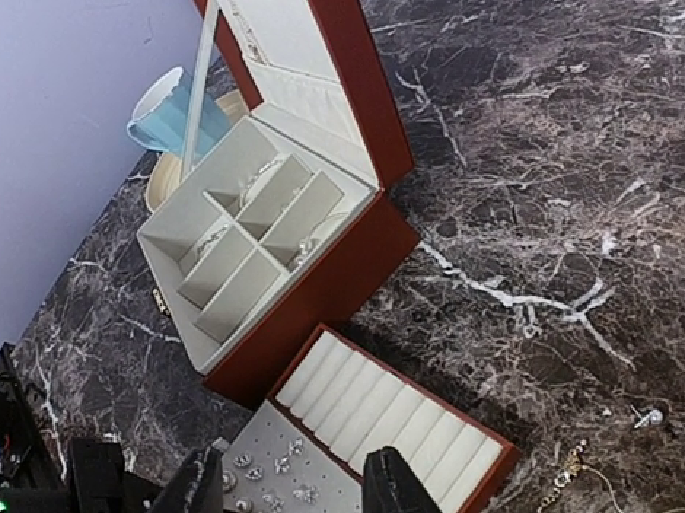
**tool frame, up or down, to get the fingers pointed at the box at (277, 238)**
down

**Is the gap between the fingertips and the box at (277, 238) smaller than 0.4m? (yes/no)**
yes

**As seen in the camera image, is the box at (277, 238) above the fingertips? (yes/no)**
yes

